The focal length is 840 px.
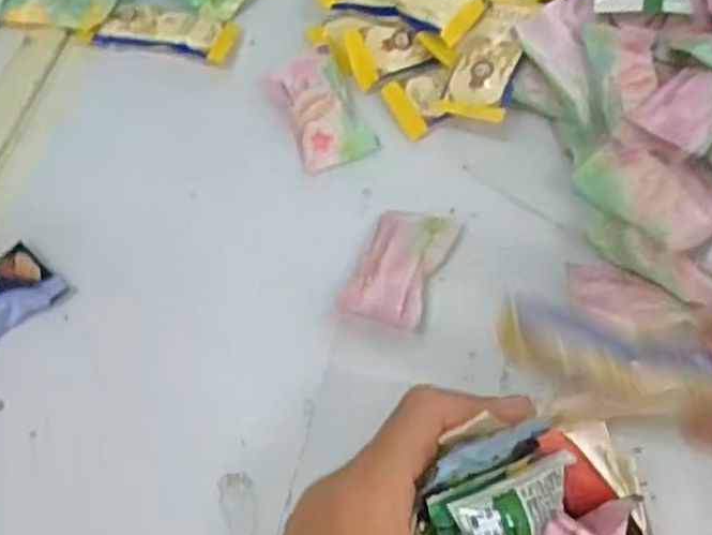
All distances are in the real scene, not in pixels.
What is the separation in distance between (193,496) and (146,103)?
214mm

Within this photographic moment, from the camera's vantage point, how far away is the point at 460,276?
0.386 meters

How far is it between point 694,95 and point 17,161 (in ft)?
1.082

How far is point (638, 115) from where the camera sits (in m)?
0.389

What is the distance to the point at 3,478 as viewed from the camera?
0.343 metres

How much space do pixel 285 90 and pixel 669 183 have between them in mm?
190

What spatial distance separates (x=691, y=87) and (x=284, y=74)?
19.8 centimetres

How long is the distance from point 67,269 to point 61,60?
13.8cm

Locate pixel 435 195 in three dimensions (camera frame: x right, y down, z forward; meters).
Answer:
(0.038, -0.034, 0.409)

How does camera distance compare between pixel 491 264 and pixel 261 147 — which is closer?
pixel 491 264

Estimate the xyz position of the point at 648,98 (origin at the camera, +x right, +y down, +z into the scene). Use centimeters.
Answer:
(13.6, -7.9, 39.6)

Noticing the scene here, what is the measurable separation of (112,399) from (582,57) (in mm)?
267

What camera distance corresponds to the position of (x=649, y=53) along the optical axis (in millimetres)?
405

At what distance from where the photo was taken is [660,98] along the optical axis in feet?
1.297

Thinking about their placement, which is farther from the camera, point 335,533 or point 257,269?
point 257,269

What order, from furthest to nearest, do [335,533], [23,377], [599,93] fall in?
[599,93]
[23,377]
[335,533]

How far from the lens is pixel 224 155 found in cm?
42.7

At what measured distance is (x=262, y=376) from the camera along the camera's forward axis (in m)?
0.359

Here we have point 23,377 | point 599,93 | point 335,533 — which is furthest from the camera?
point 599,93

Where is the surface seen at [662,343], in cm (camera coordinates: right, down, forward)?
(8.4, 2.1, 23.1)

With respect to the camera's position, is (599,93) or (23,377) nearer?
(23,377)

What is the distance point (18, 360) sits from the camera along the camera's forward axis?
367mm

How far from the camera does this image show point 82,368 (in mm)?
365
